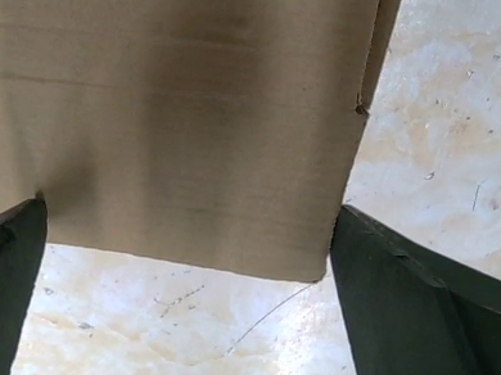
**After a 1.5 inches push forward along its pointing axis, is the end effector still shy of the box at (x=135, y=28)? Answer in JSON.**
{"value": false}

